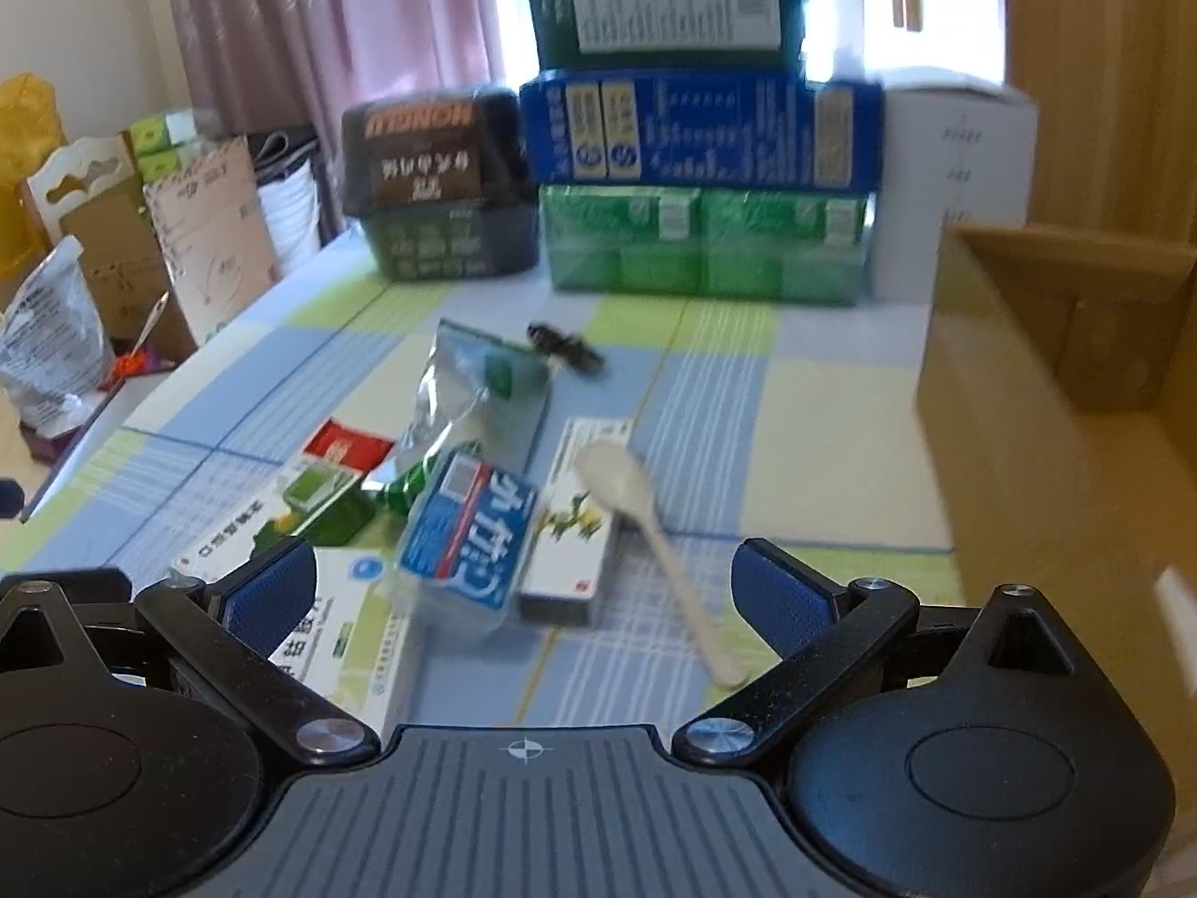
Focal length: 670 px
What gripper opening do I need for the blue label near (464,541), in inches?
About 2.1 in.
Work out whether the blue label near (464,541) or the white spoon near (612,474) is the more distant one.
It would be the white spoon.
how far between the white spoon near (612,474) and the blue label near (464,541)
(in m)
Estimated: 0.091 m.
